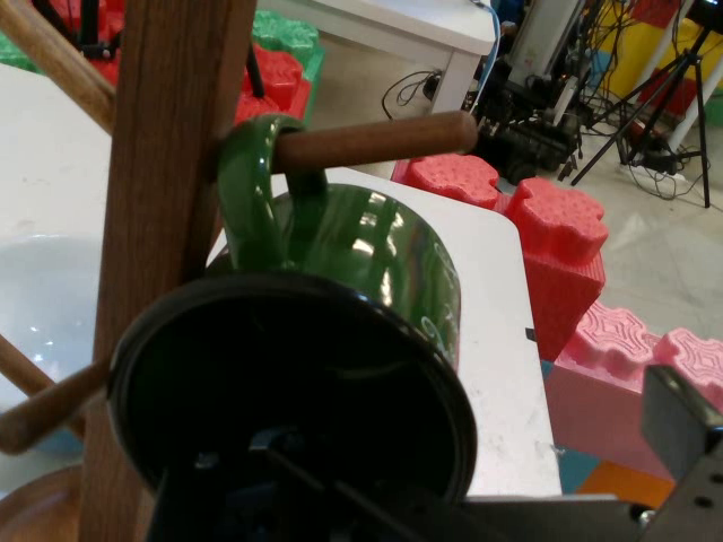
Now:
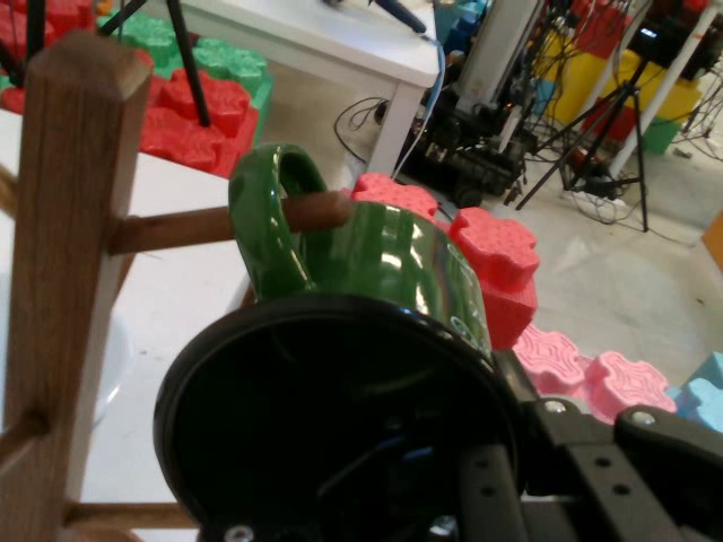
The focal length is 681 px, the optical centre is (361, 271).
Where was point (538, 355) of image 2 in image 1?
[603, 332]
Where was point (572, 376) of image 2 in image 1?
[640, 354]
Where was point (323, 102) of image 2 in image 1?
[371, 79]
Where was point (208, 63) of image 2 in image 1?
[260, 35]
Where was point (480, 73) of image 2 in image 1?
[534, 44]
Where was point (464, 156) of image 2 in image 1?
[517, 130]
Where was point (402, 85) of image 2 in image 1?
[457, 53]
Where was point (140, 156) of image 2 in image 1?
hidden
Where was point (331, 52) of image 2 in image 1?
[384, 21]
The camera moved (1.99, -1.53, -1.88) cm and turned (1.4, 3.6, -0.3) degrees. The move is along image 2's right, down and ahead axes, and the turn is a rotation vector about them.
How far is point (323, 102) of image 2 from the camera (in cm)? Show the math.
In image 1: (371, 79)
Lens distortion: small
Corrected for the turn = (371, 79) rotated by (-1.4, -3.6, 0.3) degrees = (329, 97)
Shift in x = 329 - 323 = 6 px, too small to triangulate
Depth ≈ 263.3 cm
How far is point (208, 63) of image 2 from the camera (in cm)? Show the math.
In image 1: (260, 35)
Lens distortion: small
Corrected for the turn = (260, 35) rotated by (-1.4, -3.6, 0.3) degrees = (218, 50)
Shift in y = 50 - 63 = -13 px
Pixels from centre = 50 - 271 = -221 px
Depth = (focal length × move down - pixels from centre × move ahead) / shift = (681 × (-1.53) - (-221) × (-1.88)) / (-13) = (-1041.93 - 415.48) / (-13) = -1457.41 / (-13) = 112.1 cm
